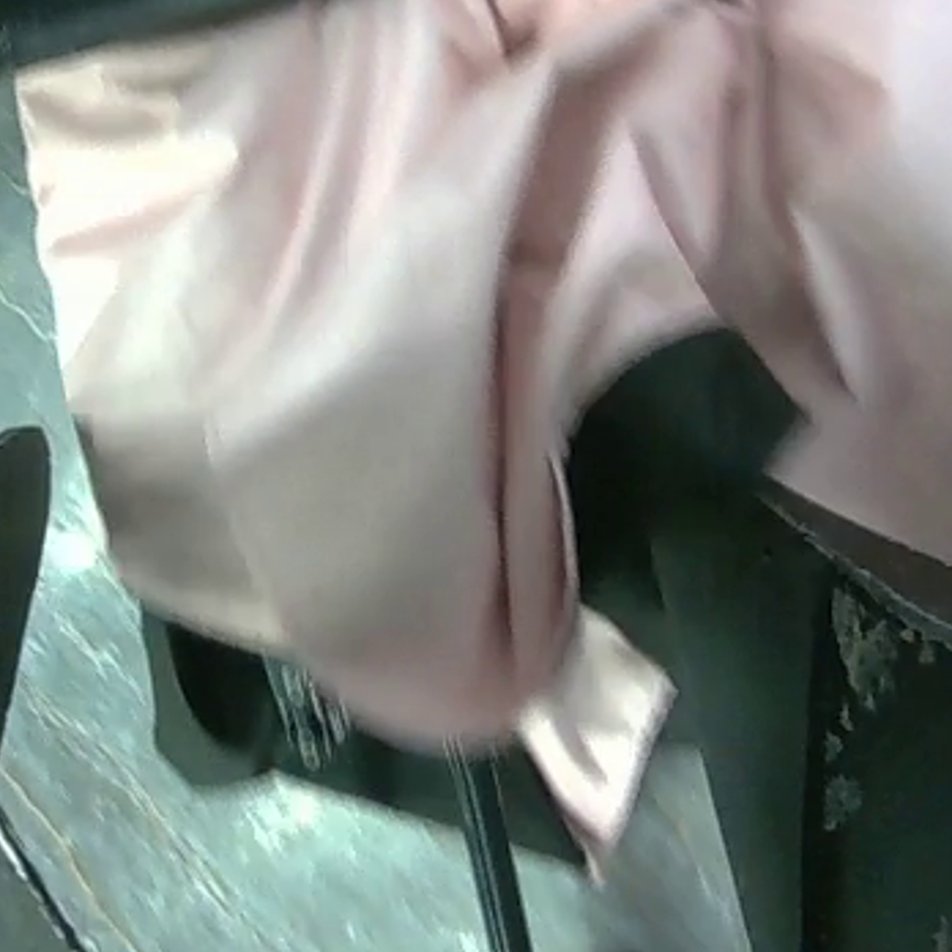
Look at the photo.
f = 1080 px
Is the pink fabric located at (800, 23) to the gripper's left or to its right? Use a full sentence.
For alignment with the pink fabric located at (800, 23), the direction of travel is right.

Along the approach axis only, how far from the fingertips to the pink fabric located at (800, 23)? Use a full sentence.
Projected onto the approach axis, the distance from the fingertips to the pink fabric located at (800, 23) comes to 2.6 cm.

